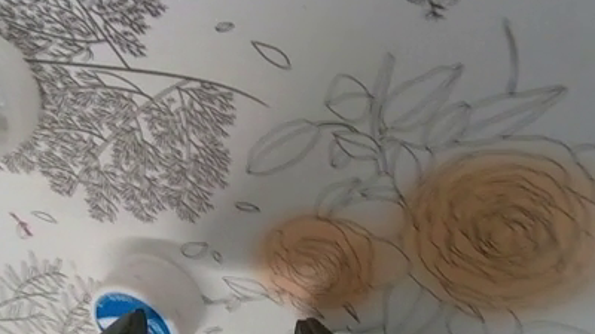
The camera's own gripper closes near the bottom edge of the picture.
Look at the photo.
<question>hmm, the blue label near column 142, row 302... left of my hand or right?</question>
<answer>left</answer>
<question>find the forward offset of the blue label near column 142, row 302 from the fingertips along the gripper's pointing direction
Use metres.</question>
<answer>0.009 m</answer>
